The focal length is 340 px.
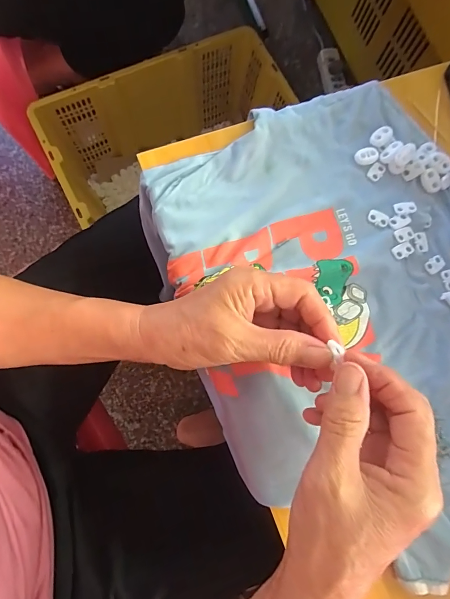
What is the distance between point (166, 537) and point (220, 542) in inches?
2.26

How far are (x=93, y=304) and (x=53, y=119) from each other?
58.5cm

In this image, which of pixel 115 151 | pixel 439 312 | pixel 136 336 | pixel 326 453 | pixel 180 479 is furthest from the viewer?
pixel 115 151

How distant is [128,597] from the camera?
312mm

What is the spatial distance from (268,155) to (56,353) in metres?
0.246

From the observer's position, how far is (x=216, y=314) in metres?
0.218

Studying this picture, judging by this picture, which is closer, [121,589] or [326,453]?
[326,453]

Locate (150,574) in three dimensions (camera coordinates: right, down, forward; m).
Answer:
(-0.071, 0.263, 0.325)

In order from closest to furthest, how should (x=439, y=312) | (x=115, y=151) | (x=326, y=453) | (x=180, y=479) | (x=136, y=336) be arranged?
1. (x=326, y=453)
2. (x=136, y=336)
3. (x=439, y=312)
4. (x=180, y=479)
5. (x=115, y=151)

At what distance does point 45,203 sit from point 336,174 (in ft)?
2.523

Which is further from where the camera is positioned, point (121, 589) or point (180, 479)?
point (180, 479)

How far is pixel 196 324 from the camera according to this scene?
22.0 centimetres

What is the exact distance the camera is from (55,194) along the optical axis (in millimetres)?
852

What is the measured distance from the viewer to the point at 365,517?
0.167 metres

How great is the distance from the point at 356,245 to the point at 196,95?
617 millimetres

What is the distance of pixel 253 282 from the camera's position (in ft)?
0.724

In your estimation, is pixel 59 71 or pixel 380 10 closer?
pixel 59 71

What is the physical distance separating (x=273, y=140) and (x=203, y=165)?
6.8 centimetres

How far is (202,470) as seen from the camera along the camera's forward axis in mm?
402

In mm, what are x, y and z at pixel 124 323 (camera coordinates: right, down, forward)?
(-71, 17, 239)

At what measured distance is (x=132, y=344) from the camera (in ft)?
0.768

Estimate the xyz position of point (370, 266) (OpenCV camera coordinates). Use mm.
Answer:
(125, -28, 293)

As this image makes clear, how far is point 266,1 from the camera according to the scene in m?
1.027
